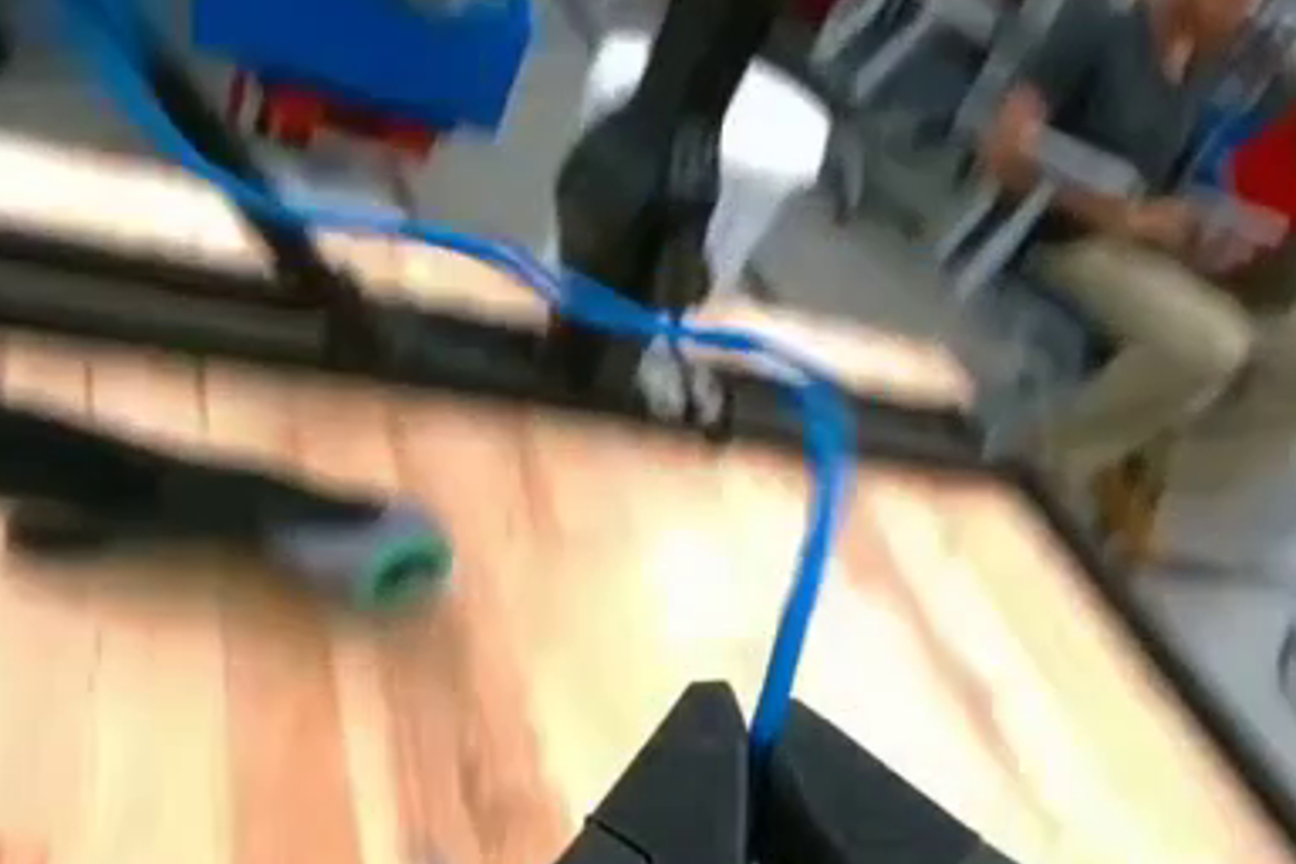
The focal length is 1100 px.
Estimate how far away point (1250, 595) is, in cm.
269.9
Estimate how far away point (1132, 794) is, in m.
0.609
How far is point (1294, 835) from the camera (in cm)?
63.2
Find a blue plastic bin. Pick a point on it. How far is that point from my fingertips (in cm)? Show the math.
Where the fingertips would meet: at (752, 734), depth ≈ 10.9 cm
Blue plastic bin: at (298, 8), depth ≈ 172.2 cm
Ahead = object depth - fingertip depth = 172.2 - 10.9 = 161.3 cm
Right of the fingertips ≈ -56.2 cm
Down from the fingertips ≈ -87.5 cm
Total distance = √(ahead² + right² + down²) = √(161.3² + (-56.2)² + (-87.5)²) = 191.9 cm
